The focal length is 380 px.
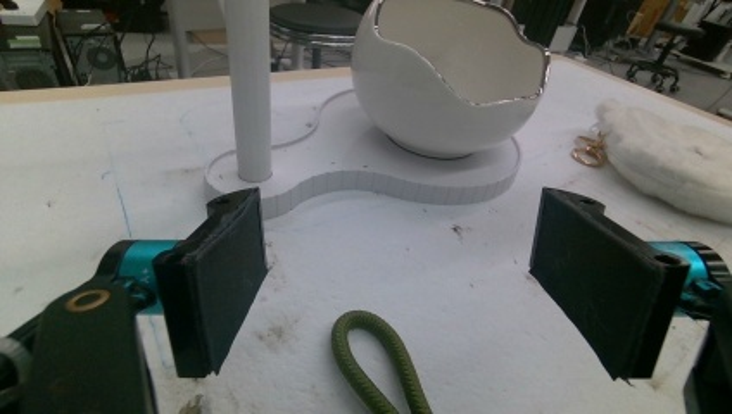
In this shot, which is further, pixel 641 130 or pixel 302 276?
pixel 641 130

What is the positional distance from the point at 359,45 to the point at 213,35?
2.414m

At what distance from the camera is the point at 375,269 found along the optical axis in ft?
0.662

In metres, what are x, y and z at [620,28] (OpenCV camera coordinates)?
(2.375, -1.672, 3.468)

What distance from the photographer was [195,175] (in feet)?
0.799

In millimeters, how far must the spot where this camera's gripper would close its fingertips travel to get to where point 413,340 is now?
79

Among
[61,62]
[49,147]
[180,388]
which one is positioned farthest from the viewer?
[61,62]

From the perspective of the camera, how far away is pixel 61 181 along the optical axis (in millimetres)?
221

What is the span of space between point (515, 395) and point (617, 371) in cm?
9.6

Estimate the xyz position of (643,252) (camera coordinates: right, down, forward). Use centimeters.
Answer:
(5.2, 0.9, 6.9)

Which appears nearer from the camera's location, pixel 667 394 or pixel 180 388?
pixel 180 388

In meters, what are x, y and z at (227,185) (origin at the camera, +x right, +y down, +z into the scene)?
(-0.082, -0.013, 0.220)

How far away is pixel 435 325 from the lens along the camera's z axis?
0.589 feet

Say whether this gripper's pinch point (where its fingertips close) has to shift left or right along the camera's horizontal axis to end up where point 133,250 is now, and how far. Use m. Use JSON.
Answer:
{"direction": "left", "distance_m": 0.060}

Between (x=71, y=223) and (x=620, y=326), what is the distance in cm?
24.1

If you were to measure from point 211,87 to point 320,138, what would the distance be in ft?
0.485

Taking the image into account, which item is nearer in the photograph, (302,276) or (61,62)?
(302,276)

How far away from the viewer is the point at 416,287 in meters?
0.197

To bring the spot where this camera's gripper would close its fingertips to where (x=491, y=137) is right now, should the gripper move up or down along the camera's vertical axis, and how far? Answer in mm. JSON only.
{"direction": "up", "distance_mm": 54}

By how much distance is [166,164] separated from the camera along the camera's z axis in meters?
0.248

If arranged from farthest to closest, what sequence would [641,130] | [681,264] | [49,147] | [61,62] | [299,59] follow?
[299,59] → [61,62] → [641,130] → [49,147] → [681,264]

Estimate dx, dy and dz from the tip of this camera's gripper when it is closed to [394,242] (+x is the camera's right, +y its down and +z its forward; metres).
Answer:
(0.007, 0.013, 0.108)

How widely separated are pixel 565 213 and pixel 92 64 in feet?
5.504

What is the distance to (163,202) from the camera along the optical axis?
0.719ft

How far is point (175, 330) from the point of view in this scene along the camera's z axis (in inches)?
2.87

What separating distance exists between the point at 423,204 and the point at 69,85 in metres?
1.503

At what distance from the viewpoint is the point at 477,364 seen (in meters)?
0.166
